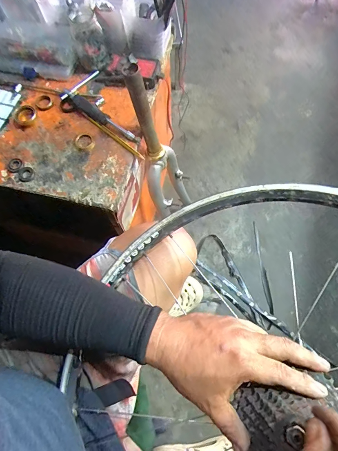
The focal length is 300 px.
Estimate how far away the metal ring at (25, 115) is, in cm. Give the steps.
Opposite edges: (25, 105), (25, 127)
Physical span ≈ 4.5 cm
Span in pixels = 127 − 105 = 22 px
Distance from the camera = focal length × physical span / span in pixels = 300 × 4.5 / 22 = 61.4 cm
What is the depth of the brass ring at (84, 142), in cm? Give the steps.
Opposite edges: (74, 143), (94, 143)
Physical span ≈ 4.0 cm
Span in pixels = 94 − 74 = 20 px
Distance from the camera = focal length × physical span / span in pixels = 300 × 4.0 / 20 = 60.0 cm
